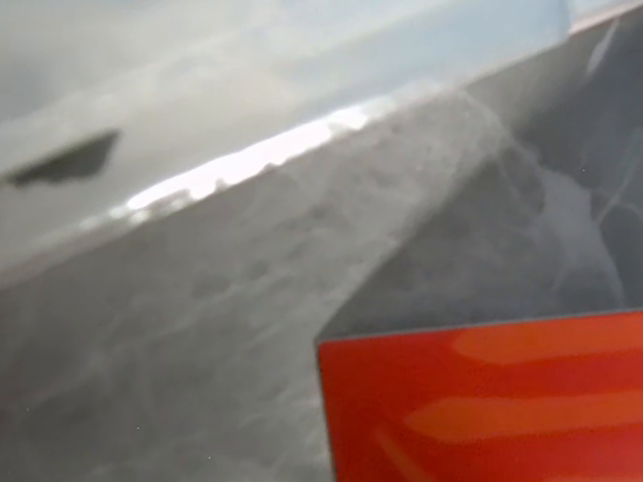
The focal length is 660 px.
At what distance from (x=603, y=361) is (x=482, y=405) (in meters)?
0.017

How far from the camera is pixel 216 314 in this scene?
8.1 cm

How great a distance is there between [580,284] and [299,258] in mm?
51

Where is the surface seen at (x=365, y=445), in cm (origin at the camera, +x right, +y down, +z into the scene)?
(0.6, 2.6, 8.7)

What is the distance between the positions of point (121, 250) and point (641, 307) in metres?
0.088

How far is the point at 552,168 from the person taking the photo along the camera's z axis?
0.101 m

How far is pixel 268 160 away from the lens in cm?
8.2

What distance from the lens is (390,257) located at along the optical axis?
90 mm

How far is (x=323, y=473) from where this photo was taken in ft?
0.292

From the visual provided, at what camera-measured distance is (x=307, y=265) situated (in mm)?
85

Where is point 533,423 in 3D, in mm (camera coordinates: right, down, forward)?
(28, 23, 83)

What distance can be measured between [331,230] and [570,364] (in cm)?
3.5

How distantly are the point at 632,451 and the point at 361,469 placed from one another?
0.037 metres

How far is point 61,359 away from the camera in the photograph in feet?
0.246

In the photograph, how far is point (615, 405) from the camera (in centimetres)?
8.0

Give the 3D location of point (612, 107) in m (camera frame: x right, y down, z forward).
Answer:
(0.049, -0.021, 0.105)

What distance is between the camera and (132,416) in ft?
0.257
